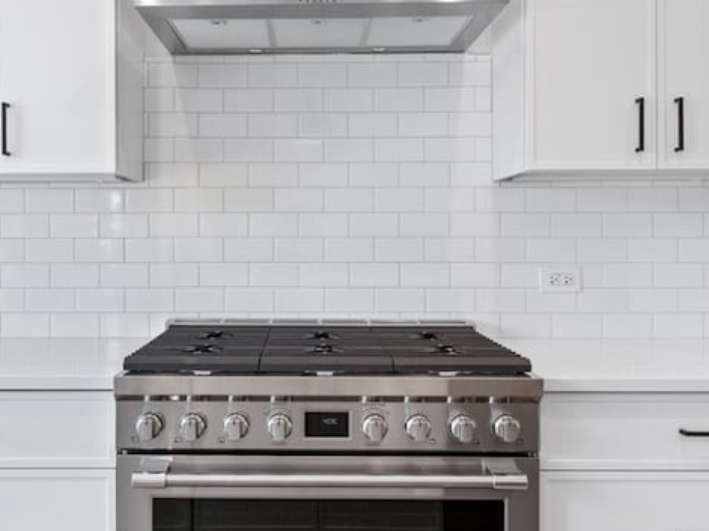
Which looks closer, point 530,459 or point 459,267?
point 530,459

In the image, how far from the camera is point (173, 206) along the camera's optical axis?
2570mm

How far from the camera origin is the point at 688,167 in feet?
7.40

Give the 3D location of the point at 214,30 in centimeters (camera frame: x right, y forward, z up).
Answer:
(-42, 226, 71)

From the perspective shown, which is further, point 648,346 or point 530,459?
point 648,346

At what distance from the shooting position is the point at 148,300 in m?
2.57

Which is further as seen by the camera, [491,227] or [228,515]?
[491,227]

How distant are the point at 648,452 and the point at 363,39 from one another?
1459 millimetres

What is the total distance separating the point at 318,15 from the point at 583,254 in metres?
1.22

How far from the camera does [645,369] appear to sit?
2.04 m

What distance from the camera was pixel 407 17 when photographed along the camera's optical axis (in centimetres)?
217

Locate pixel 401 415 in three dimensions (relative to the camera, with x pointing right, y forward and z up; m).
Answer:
(0.11, 1.86, -0.37)

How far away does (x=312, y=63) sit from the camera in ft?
8.44

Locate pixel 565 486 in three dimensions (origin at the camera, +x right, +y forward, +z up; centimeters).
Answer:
(53, 192, -55)

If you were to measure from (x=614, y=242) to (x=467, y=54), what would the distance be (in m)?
0.82

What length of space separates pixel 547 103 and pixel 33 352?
1696 millimetres

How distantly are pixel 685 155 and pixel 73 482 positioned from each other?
1926 millimetres

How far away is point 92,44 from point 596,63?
1.48 m

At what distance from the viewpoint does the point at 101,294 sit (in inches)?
101

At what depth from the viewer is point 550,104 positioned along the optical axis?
2.24 m

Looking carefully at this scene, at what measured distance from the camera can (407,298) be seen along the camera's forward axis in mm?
2624
